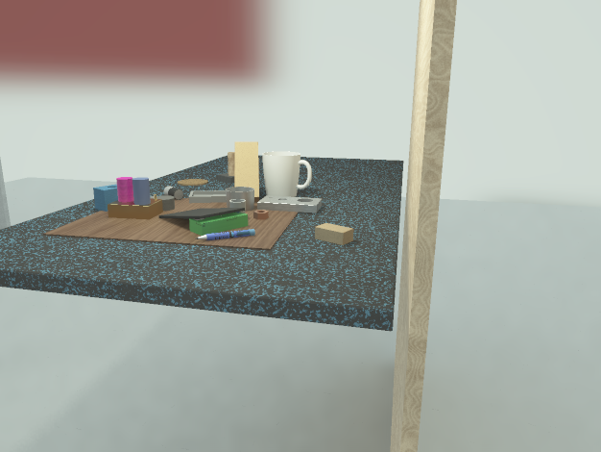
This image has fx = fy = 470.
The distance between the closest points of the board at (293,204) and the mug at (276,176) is 0.062 meters.
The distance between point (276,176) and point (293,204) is 0.149 meters.
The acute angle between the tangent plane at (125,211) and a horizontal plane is 90°.
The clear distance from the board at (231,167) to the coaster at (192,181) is 0.032 meters.
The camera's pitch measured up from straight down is 74°.
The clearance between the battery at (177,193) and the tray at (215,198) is 0.014 meters.
